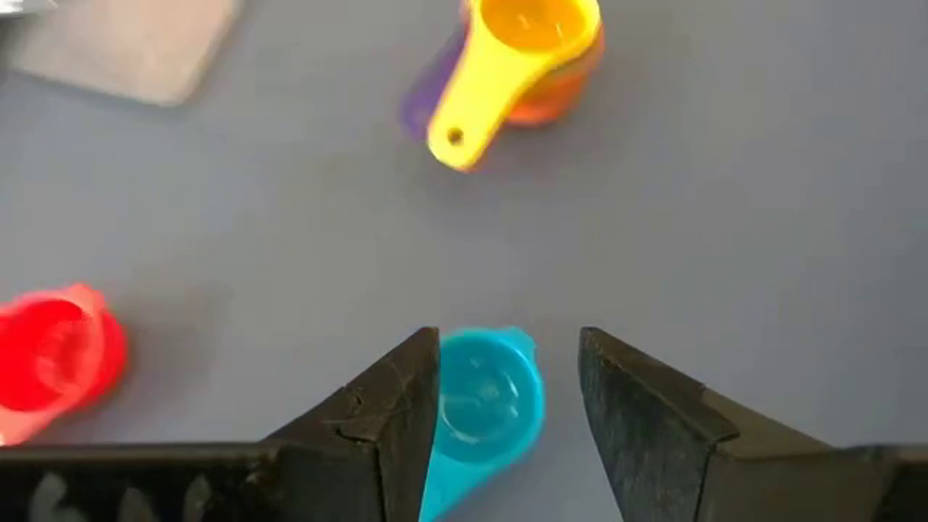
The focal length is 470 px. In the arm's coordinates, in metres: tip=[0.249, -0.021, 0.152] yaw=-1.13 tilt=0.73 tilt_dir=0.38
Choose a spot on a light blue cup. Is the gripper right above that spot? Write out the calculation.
Light blue cup: pixel (490, 393)
Where the gripper would land: (471, 409)
Offset right in the image ≈ 0.011 m
Offset up in the image ≈ 0.008 m
Image right, in the arm's axes = (cos(yaw), sin(yaw)) = (cos(-1.13), sin(-1.13)) = (0.427, -0.904)
Image up, in the arm's axes = (-sin(yaw), cos(yaw)) = (0.904, 0.427)
Move = offset right × image right + offset up × image up = 0.011 × (0.427, -0.904) + 0.008 × (0.904, 0.427) = (0.012, -0.007) m
New position = tip + move = (0.249, -0.021) + (0.012, -0.007) = (0.261, -0.028) m
Distance to move = √(0.012² + (-0.007)²) = 0.014 m
Lined up (within 0.02 m)? 0.014 < 0.02, so yes
